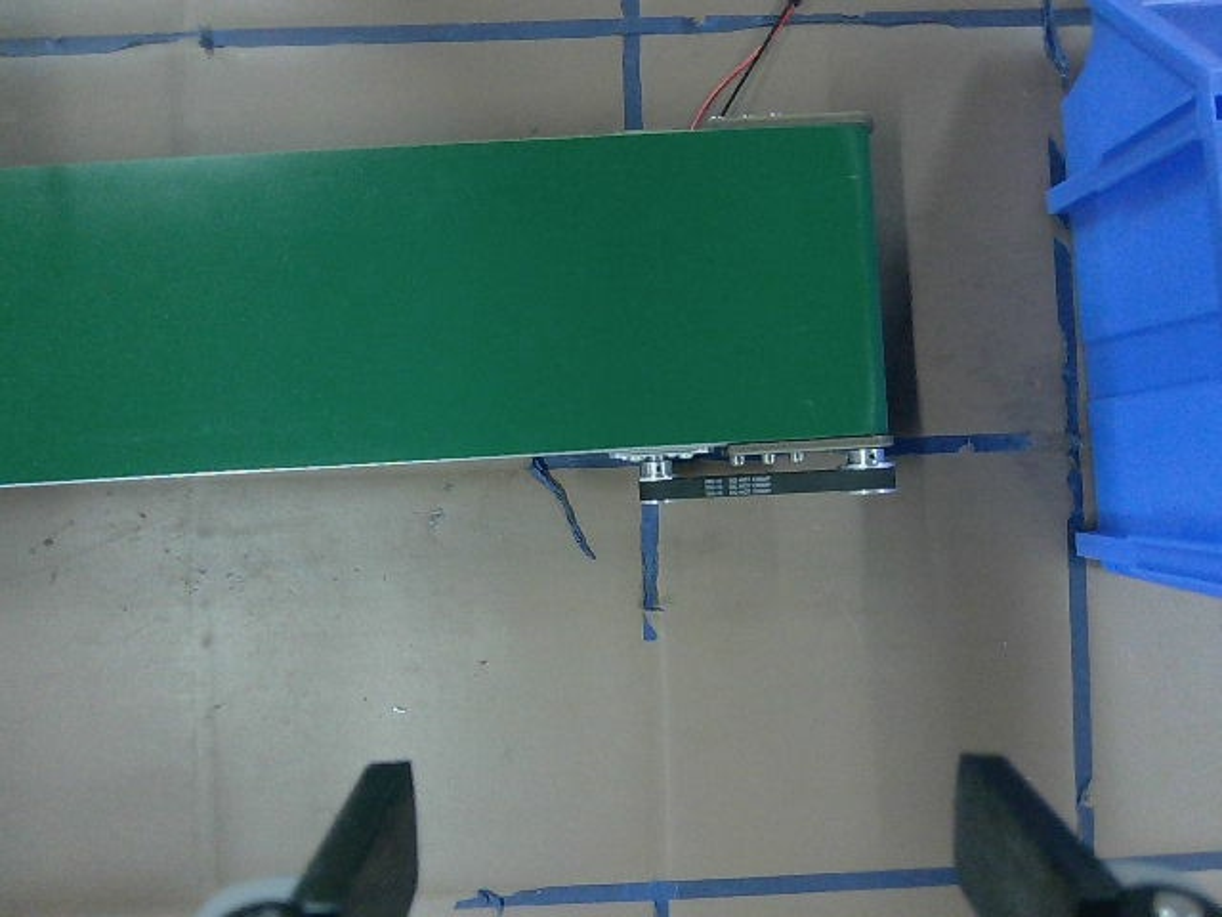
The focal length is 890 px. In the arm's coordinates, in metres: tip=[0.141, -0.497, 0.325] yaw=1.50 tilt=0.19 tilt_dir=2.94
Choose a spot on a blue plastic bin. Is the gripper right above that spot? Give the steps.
Blue plastic bin: pixel (1138, 195)
Going straight down, the gripper lands at: (626, 608)
Error right in the picture ≈ 0.248 m
Error up in the picture ≈ 0.197 m
Picture right, in the arm's axes = (cos(yaw), sin(yaw)) = (cos(1.50), sin(1.50)) = (0.071, 0.997)
Picture up, in the arm's axes = (-sin(yaw), cos(yaw)) = (-0.997, 0.071)
Move = error right · picture right + error up · picture up = 0.248 · (0.071, 0.997) + 0.197 · (-0.997, 0.071) = (-0.179, 0.261) m
Goal = tip + move = (0.141, -0.497) + (-0.179, 0.261) = (-0.038, -0.236) m
Length of the move = √((-0.179)² + 0.261²) = 0.316 m
Lined up (within 0.02 m)? 0.316 ≥ 0.02, so no
